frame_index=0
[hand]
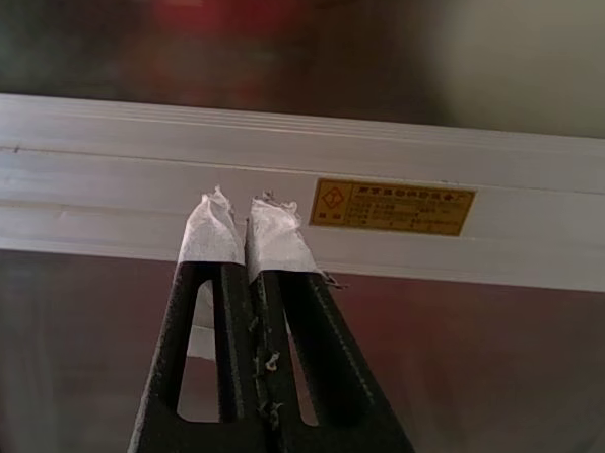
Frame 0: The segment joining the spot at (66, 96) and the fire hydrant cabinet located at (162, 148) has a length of 6.0 cm.
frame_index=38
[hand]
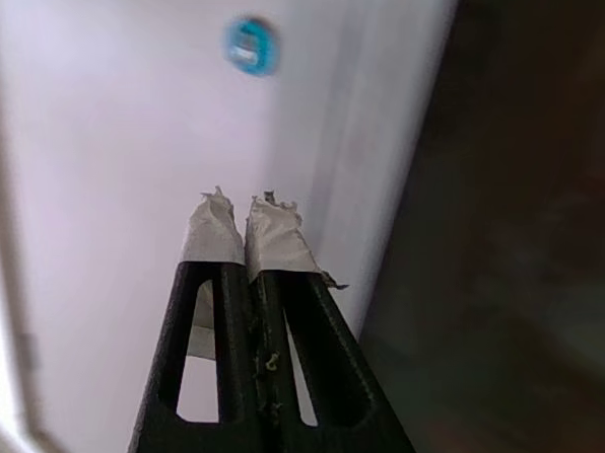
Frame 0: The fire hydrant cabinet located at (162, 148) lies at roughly 36.4 cm from the camera.
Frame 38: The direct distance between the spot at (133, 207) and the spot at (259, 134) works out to 23.8 cm.
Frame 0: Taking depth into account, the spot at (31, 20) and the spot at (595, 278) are 36.1 cm apart.
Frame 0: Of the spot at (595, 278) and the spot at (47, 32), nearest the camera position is the spot at (47, 32).
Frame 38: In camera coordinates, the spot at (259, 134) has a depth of 61.6 cm.
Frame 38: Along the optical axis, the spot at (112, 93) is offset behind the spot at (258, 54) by 13.4 cm.
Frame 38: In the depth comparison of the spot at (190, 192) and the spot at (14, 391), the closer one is the spot at (190, 192).
